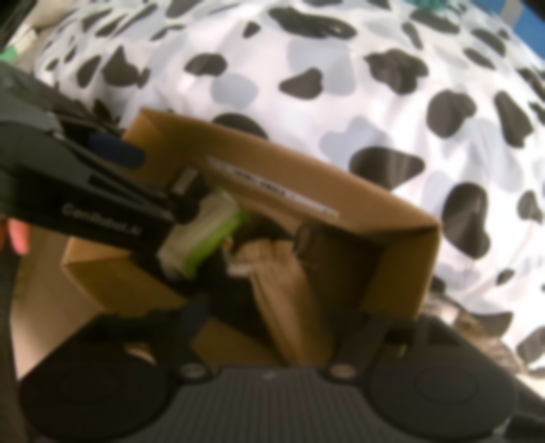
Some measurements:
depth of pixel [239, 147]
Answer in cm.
The scene depth at pixel [239, 147] is 18.5 centimeters.

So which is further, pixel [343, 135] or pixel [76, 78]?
Out of pixel [343, 135] and pixel [76, 78], the one further from the camera is pixel [76, 78].

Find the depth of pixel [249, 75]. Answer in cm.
Along the camera's viewing axis, pixel [249, 75] is 20.3 centimeters out.

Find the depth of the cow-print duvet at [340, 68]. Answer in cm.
From where the picture was taken, the cow-print duvet at [340, 68] is about 19.0 centimeters away.

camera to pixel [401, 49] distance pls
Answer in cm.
In this image, the depth of pixel [401, 49] is roughly 18.9 centimeters.

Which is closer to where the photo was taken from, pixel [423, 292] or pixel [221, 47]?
When pixel [423, 292] and pixel [221, 47] are compared by distance to the camera, the closer is pixel [423, 292].

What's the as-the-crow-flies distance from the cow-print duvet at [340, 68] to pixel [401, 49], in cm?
Measured point to point, the cow-print duvet at [340, 68] and pixel [401, 49] are 8.7 centimeters apart.

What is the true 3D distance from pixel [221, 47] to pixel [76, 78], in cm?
The distance from pixel [221, 47] to pixel [76, 78] is 27.7 centimeters.

